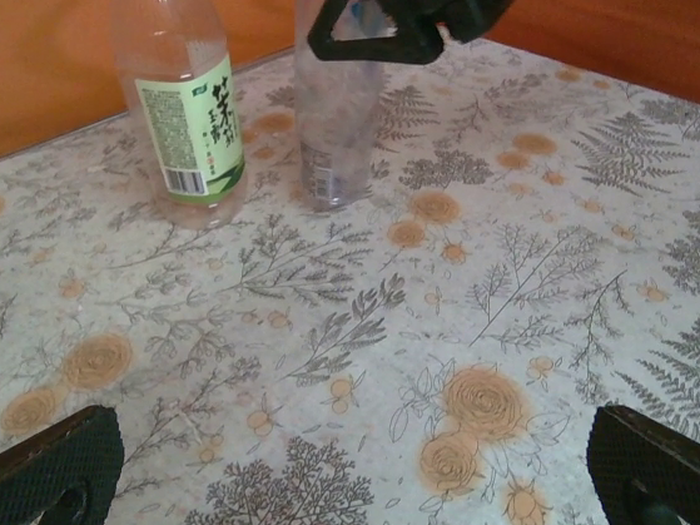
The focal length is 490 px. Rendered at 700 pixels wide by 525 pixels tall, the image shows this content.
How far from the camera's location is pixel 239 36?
604 millimetres

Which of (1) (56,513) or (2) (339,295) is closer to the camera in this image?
(1) (56,513)

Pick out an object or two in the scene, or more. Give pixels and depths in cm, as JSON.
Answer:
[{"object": "slim unlabelled bottle", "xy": [336, 125], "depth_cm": 33.6}]

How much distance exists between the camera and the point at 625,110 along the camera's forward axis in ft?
1.677

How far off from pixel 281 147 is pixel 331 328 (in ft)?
0.713

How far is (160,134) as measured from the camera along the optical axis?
0.306m

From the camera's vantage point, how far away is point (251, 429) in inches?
9.89

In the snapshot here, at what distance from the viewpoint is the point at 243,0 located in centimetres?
58.5

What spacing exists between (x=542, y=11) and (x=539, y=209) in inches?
15.29

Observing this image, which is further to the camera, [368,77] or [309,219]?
[309,219]

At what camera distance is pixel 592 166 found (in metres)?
0.434

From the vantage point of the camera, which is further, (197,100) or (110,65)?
(110,65)

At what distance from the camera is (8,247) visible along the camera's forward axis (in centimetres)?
34.8

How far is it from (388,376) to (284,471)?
7.6 cm

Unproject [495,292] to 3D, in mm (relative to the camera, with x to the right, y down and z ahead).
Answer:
(96, 20, 323)

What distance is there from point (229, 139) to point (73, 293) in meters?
0.145

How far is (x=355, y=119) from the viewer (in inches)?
13.25

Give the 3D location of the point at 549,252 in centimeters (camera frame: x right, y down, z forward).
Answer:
(14.3, -0.7, 35.1)
